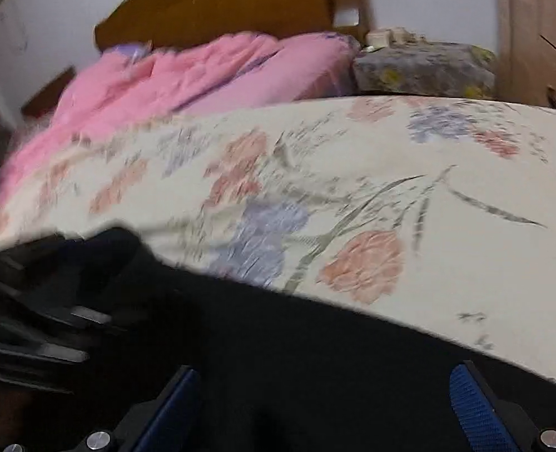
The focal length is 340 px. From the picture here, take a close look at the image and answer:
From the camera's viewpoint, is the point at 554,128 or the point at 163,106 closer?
the point at 554,128

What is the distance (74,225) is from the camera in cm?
37.8

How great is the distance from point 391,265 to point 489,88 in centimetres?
120.3

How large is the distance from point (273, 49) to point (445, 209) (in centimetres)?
121.9

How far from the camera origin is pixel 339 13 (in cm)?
131.8

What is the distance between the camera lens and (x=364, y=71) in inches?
48.06

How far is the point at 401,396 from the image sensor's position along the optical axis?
4.53 inches

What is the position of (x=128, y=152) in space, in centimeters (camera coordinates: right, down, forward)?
(-23.0, -11.8, 48.5)

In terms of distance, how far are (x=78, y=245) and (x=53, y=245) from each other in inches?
0.81

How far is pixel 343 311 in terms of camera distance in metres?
0.151

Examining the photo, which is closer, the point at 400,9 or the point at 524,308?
the point at 524,308

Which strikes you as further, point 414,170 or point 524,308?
point 414,170

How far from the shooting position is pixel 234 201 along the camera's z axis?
0.277 meters

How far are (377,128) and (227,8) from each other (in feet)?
5.178

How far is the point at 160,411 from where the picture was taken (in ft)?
0.260

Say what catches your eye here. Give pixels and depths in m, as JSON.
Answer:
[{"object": "cloth-covered bedside stand", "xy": [427, 67], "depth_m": 1.089}, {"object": "pants", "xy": [303, 349], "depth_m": 0.142}, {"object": "spread", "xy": [521, 278], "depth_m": 0.146}]

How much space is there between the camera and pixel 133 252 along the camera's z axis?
24.3 centimetres

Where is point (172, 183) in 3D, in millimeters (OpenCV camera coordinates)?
(-110, -46, 344)
